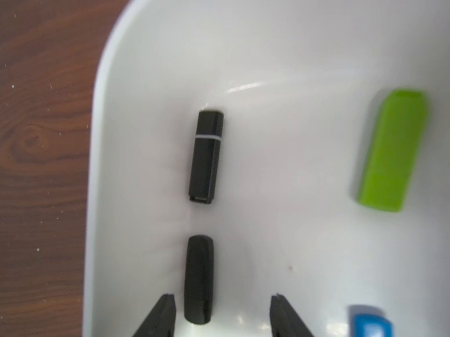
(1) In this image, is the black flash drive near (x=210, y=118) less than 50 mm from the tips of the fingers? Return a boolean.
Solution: False
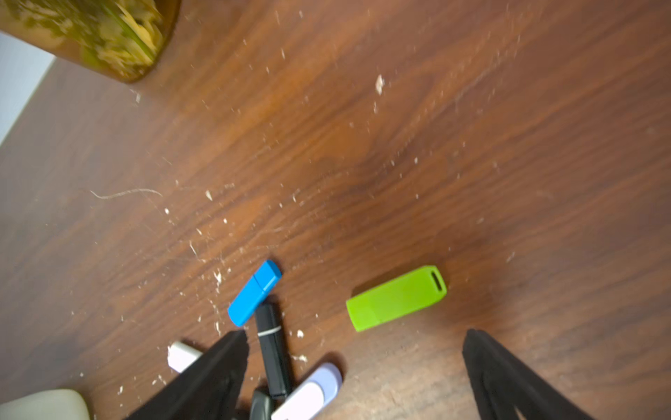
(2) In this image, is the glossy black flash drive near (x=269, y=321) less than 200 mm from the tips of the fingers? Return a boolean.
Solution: True
